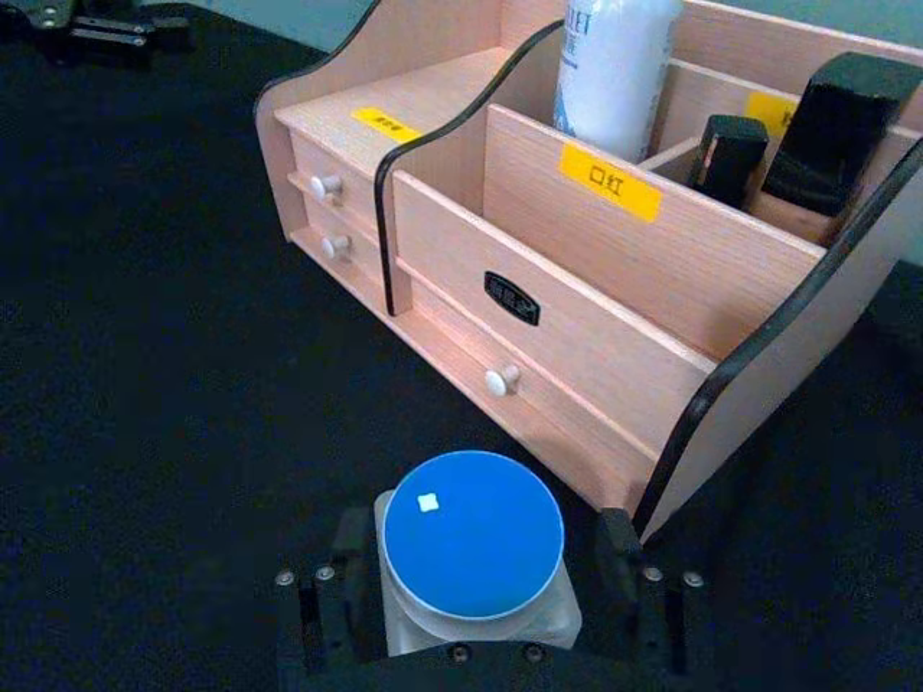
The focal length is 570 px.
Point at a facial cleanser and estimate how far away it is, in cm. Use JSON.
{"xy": [613, 74], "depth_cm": 22.3}
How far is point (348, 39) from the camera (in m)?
0.321
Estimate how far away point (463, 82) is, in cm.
34.2
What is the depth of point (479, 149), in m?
0.276
